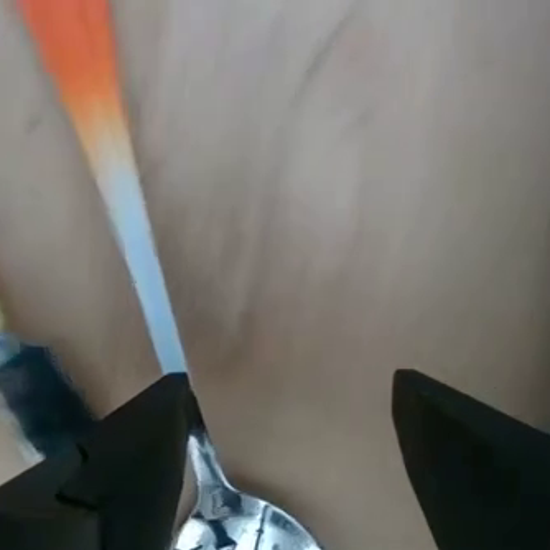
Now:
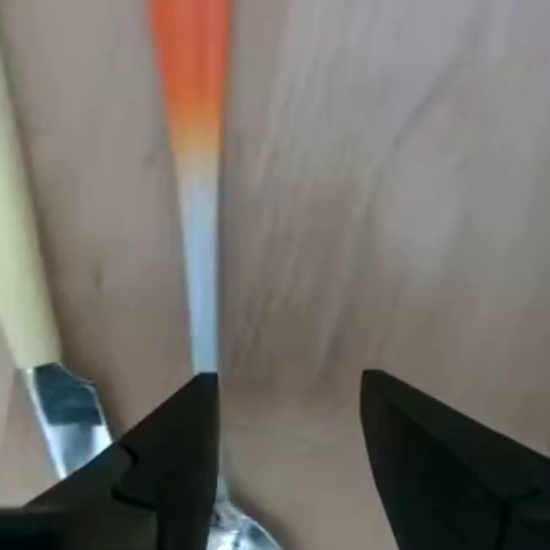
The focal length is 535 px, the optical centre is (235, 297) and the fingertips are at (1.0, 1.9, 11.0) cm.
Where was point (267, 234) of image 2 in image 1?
[169, 197]
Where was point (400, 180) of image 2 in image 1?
[302, 138]
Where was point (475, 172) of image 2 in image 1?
[376, 127]
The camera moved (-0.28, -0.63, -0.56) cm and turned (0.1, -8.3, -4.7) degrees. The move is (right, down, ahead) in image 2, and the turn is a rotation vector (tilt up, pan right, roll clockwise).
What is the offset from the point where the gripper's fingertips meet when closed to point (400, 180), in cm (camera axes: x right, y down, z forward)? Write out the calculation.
Same point in image 1: (302, 138)
Lens distortion: small
With the camera's turn undone = (302, 138) rotated by (-0.1, 8.3, 4.7) degrees = (396, 144)
Disparity in y = 144 - 180 = -36 px
Pixels from centre = 144 - 297 = -153 px
Depth = (focal length * move down - pixels from centre * move ahead) / disparity = (535 * (-0.63) - (-153) * (-0.56)) / (-36) = (-337.05 - 85.68) / (-36) = -422.73 / (-36) = 11.7 cm
Right of the camera = (x - centre x) * depth / focal length = (400 - 235) * 11.7 / 535 = 3.6 cm
Down from the camera = (y - centre y) * depth / focal length = (180 - 297) * 11.7 / 535 = -2.6 cm
From the fingertips = (right, down, depth) - fingertips = (3.6, -2.6, 11.7) - (1.0, 1.9, 11.0) = (2.6, -4.5, 0.7) cm
Would the fingertips close on that exact spot? no
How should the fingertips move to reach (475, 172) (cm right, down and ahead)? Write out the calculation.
Same point in image 1: (376, 127)
Lens distortion: small
With the camera's turn undone = (376, 127) rotated by (-0.1, 8.3, 4.7) degrees = (477, 135)
Disparity in y = 135 - 172 = -37 px
Pixels from centre = 135 - 297 = -162 px
Depth = (focal length * move down - pixels from centre * move ahead) / disparity = (535 * (-0.63) - (-162) * (-0.56)) / (-37) = (-337.05 - 90.72) / (-37) = -427.77 / (-37) = 11.6 cm
Right of the camera = (x - centre x) * depth / focal length = (475 - 235) * 11.6 / 535 = 5.2 cm
Down from the camera = (y - centre y) * depth / focal length = (172 - 297) * 11.6 / 535 = -2.7 cm
From the fingertips = (right, down, depth) - fingertips = (5.2, -2.7, 11.6) - (1.0, 1.9, 11.0) = (4.2, -4.6, 0.6) cm
Would the fingertips close on that exact spot? no
